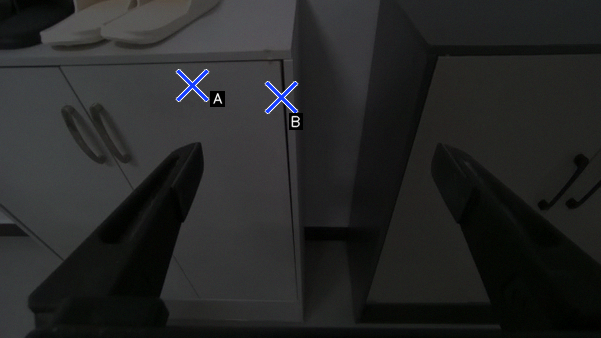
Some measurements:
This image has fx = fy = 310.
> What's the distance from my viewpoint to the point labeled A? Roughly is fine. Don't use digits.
Sixteen inches
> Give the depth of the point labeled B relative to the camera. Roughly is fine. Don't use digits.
Seventeen inches
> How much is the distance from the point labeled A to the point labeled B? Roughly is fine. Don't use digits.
Five inches
